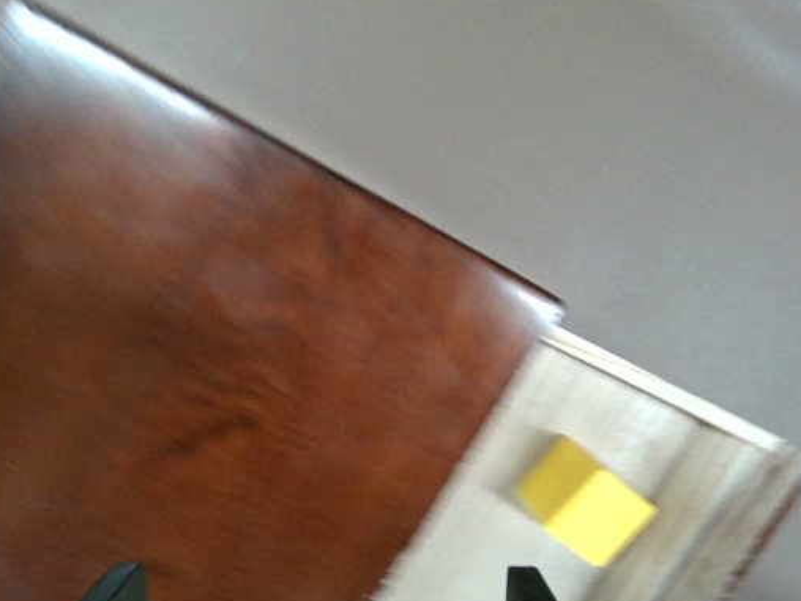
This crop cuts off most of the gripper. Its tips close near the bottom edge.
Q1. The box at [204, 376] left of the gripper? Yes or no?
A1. yes

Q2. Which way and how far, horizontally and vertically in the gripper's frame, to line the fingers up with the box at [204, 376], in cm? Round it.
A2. left: 6 cm, up: 5 cm

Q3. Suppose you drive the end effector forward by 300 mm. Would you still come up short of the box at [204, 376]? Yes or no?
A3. no

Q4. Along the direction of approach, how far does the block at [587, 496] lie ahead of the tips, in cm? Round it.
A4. roughly 19 cm

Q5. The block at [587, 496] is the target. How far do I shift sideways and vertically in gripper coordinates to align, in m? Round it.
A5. right: 0.14 m, down: 0.03 m

